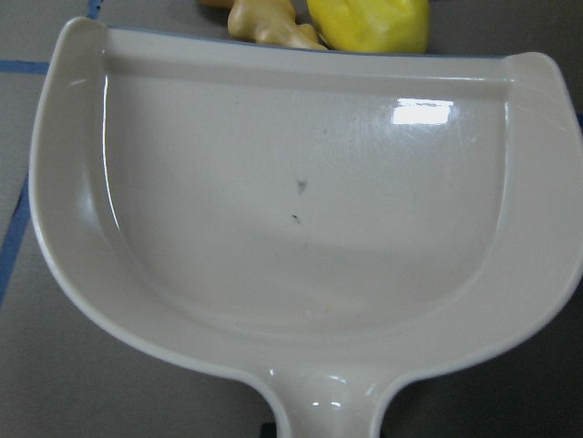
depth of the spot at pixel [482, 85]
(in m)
Maybe 0.227 m.
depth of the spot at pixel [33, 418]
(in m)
Maybe 0.195 m.
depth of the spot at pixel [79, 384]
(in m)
Maybe 0.201 m.
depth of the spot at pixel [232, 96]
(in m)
Maybe 0.223 m.
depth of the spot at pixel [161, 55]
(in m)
Maybe 0.221 m.
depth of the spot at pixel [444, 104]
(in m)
Maybe 0.227 m.
